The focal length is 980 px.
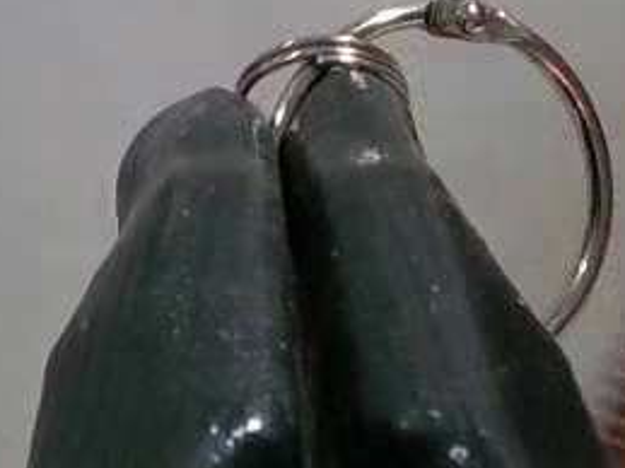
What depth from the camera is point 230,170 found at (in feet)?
0.242

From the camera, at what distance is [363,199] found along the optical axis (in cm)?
7.2

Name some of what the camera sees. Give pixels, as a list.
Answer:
- silver key ring (558,155)

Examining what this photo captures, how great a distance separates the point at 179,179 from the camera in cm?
7.2

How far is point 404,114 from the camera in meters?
0.091

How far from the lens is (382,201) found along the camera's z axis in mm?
72

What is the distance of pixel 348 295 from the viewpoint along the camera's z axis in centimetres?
6.7

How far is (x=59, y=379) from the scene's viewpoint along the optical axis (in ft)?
0.207

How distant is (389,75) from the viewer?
102 millimetres
